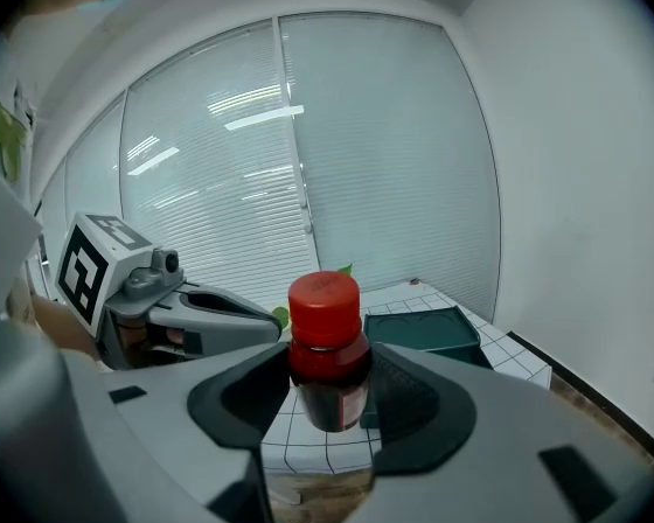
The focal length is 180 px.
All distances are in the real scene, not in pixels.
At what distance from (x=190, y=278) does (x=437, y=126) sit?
1476mm

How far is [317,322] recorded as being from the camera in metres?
0.079

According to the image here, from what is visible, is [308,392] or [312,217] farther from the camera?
[312,217]

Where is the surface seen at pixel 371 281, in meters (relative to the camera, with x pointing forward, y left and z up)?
(0.817, -0.213, -0.097)

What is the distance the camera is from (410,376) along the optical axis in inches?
2.54

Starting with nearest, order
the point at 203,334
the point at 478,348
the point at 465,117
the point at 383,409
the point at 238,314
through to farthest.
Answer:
the point at 383,409, the point at 203,334, the point at 238,314, the point at 478,348, the point at 465,117

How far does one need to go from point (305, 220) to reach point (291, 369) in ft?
2.250

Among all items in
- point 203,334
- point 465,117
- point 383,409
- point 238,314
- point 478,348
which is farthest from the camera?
point 465,117

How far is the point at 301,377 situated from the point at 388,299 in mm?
645

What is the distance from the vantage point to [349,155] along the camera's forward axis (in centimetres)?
70.1

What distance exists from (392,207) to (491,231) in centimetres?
63.2

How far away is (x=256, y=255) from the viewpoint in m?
0.769

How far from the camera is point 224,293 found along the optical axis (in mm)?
167

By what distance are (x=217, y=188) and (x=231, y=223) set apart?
0.181 m

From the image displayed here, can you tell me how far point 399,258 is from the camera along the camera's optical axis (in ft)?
2.610

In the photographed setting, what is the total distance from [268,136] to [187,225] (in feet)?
1.897

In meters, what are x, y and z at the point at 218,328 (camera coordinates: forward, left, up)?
(0.114, 0.079, -0.049)

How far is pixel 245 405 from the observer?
65 millimetres

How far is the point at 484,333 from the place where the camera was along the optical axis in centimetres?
35.4

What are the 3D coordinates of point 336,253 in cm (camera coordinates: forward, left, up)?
(78.9, -4.5, 3.4)

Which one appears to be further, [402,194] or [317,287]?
[402,194]

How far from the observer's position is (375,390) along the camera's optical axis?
0.095m
